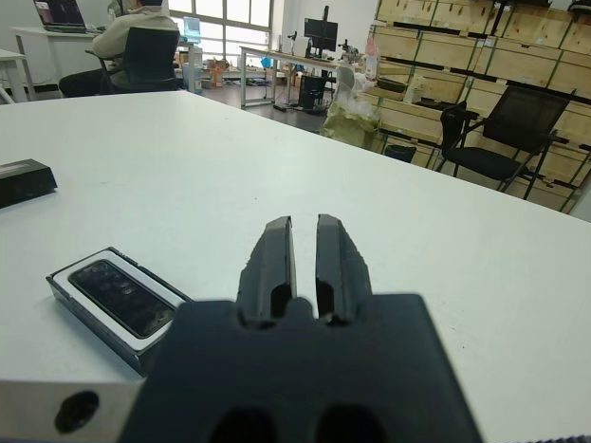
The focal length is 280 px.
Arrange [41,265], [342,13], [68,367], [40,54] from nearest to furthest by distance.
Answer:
[68,367] < [41,265] < [40,54] < [342,13]

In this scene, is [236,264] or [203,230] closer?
[236,264]

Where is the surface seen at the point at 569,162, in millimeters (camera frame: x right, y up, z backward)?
(2093, 452, -2052)

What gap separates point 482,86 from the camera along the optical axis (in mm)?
2328

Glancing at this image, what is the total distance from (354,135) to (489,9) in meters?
1.476

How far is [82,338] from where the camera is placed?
0.622 feet

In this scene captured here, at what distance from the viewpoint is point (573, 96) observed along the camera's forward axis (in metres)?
1.982

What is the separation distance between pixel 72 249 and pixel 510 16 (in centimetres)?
317.4

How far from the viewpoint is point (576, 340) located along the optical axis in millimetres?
233

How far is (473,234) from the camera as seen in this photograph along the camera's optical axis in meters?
0.378

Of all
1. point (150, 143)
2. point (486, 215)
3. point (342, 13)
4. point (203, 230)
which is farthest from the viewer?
point (342, 13)

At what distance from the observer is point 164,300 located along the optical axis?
0.199 metres

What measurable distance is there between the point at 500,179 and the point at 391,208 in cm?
187.2

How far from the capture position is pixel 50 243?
0.264 m

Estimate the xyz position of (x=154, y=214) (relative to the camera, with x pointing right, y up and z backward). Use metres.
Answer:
(-0.159, 0.007, -0.325)

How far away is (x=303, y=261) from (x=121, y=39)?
7.933 feet

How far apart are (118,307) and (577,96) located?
2984mm

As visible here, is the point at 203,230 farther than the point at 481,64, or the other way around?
the point at 481,64

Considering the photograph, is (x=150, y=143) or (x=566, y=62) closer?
(x=150, y=143)

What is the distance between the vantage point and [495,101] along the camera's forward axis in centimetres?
227.4

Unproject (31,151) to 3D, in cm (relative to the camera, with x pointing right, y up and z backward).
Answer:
(-38.8, 10.3, -42.6)

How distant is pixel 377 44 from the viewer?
3.031 metres

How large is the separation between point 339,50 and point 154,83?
2.697m
